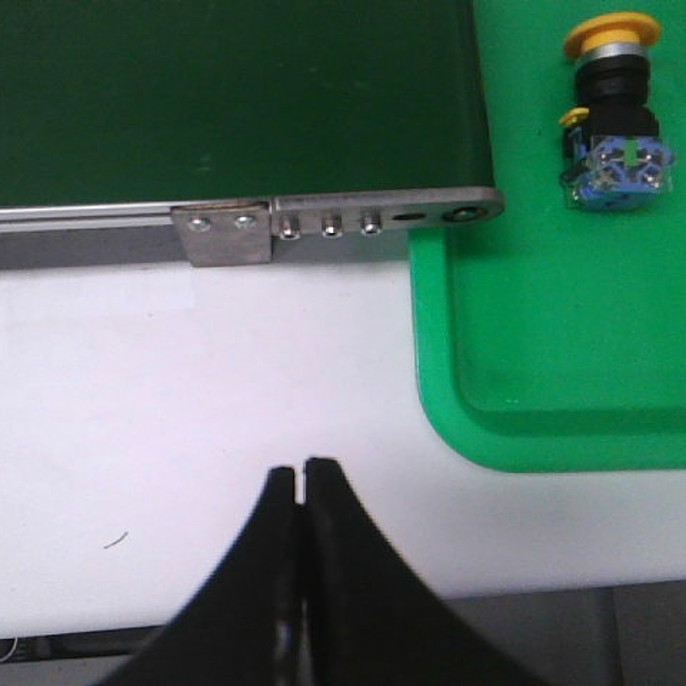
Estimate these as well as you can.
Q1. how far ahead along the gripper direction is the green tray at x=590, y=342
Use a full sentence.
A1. Ignoring sideways offset, the green tray at x=590, y=342 is ahead of the fingertips along the approach axis by 18.2 cm.

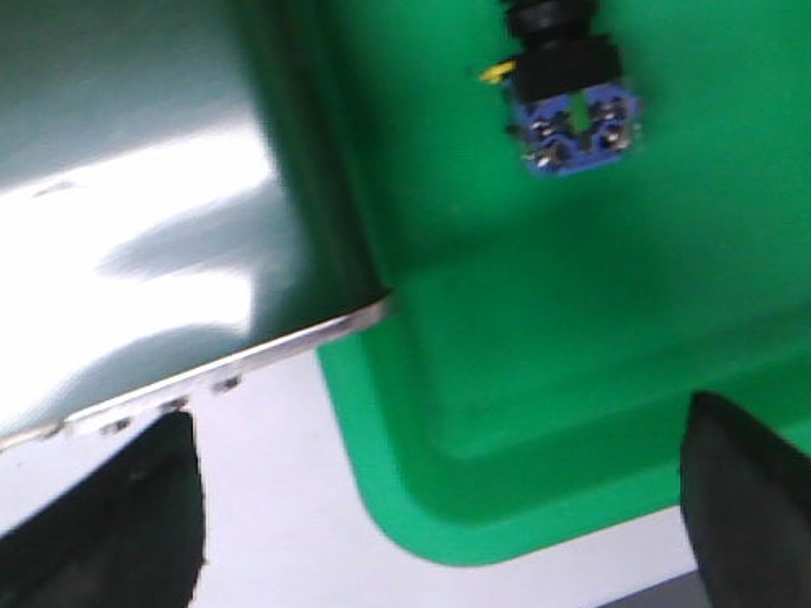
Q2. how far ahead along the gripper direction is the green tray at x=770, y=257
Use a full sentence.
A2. Ignoring sideways offset, the green tray at x=770, y=257 is ahead of the fingertips along the approach axis by 15.8 cm.

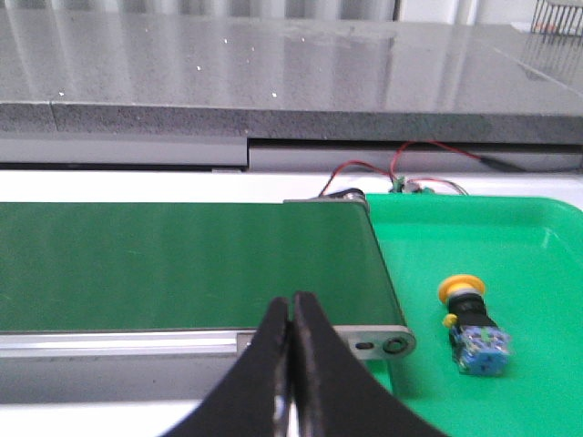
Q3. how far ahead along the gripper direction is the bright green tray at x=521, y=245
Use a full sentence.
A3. Ignoring sideways offset, the bright green tray at x=521, y=245 is ahead of the fingertips along the approach axis by 33.3 cm.

